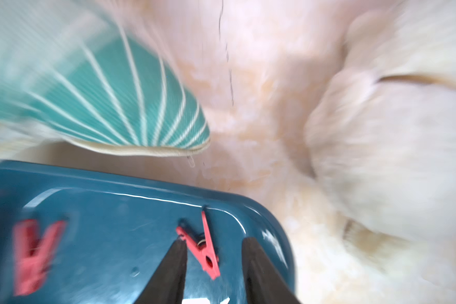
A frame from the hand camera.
Prompt: Would the camera flash's light be stronger by the time it reached the white plush toy at <383, 127> than at the red clothespin at <203, 250>?
(A) no
(B) yes
Response: (B)

Prompt: Suppose a leash fixed at the camera lets a toy go as far as the white plush toy at <383, 127> at most. Could the toy get to the red clothespin at <203, 250>?
(A) yes
(B) no
Response: (B)

Prompt: Which way, left or right in the camera's view, would the white plush toy at <383, 127> move if kicked on the side turned away from the red clothespin at <203, 250>?
(A) right
(B) left
Response: (B)

Prompt: To push the white plush toy at <383, 127> toward the red clothespin at <203, 250>, which side of the white plush toy at <383, 127> does my hand go on, right or left, from the camera's view?
(A) right
(B) left
Response: (A)

